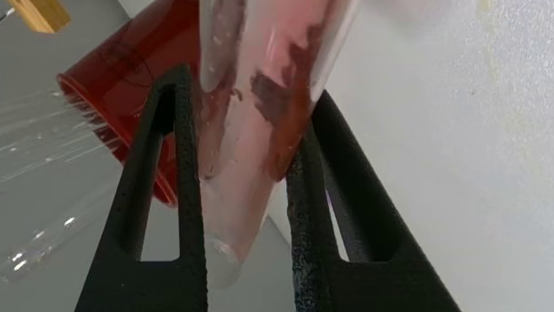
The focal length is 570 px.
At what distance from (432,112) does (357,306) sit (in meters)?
0.16

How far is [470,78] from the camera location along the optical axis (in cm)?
19.8

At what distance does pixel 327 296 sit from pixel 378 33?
0.502ft

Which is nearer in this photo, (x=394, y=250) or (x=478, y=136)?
(x=394, y=250)

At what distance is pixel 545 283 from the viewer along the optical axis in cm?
26.7

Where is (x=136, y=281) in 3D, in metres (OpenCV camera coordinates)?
(-0.020, 0.017, 0.079)

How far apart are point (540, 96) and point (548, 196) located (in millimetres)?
50

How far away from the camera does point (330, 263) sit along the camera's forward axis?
0.276ft

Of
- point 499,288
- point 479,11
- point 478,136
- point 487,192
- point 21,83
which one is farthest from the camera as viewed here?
point 21,83

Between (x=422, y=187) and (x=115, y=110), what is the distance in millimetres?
148

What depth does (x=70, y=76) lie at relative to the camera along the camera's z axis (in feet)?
0.77

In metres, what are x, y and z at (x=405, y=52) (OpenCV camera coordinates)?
(0.045, -0.038, 0.213)

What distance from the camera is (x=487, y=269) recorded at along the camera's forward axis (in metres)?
0.30

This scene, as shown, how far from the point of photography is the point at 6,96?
39.6 cm

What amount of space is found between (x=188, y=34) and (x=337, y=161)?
0.504ft

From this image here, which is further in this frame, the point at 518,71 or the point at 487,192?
the point at 487,192

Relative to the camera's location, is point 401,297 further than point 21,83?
No

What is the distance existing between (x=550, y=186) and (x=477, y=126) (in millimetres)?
30

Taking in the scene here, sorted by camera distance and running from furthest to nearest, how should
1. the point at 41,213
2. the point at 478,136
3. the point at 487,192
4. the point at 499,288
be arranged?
the point at 41,213
the point at 499,288
the point at 487,192
the point at 478,136

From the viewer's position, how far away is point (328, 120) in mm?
114

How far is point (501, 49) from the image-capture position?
0.587 feet

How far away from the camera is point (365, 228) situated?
9.3 cm

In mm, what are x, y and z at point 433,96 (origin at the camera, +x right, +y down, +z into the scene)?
(57, -23, 221)
